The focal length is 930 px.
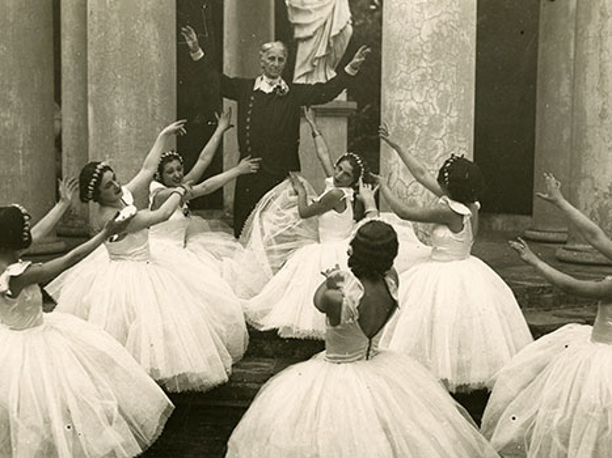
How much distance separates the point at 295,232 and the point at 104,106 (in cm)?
191

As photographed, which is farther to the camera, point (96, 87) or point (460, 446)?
point (96, 87)

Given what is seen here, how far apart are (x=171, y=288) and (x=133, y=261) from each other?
13.2 inches

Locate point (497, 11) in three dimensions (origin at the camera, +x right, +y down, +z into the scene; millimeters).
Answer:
(3177, -3623, 15380)

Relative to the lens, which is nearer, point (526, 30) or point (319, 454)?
point (319, 454)

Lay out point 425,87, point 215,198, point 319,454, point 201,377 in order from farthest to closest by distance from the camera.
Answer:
point 215,198
point 425,87
point 201,377
point 319,454

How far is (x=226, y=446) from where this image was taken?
5536 millimetres

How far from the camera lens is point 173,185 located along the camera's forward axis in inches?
291

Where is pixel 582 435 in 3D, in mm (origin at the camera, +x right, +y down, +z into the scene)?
(1371, 1024, 4588)

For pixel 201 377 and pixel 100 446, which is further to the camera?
pixel 201 377

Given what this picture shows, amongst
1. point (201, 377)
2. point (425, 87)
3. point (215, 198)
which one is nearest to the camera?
point (201, 377)

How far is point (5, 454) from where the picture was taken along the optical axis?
4756 mm

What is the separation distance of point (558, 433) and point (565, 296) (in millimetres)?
3285

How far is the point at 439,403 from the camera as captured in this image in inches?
178

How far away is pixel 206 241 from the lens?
305 inches

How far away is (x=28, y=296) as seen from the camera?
16.5ft

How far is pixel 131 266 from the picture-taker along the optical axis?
612 cm

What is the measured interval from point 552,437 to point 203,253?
3.50 metres

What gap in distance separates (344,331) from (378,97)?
469 inches

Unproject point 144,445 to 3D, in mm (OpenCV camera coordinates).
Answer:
(-891, 1200, 5156)

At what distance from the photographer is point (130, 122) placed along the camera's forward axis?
306 inches

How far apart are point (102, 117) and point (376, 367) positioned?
4203mm

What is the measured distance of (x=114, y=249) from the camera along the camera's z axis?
616 centimetres
